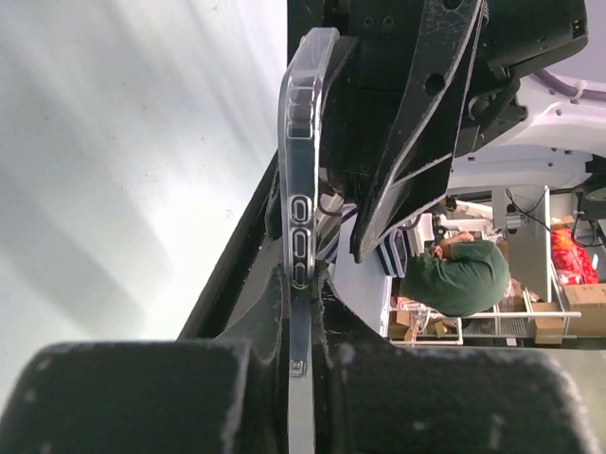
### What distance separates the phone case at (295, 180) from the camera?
11.1 centimeters

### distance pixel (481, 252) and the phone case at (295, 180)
205.4 centimeters

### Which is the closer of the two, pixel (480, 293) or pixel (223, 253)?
pixel (223, 253)

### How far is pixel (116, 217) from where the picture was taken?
23.4 centimeters

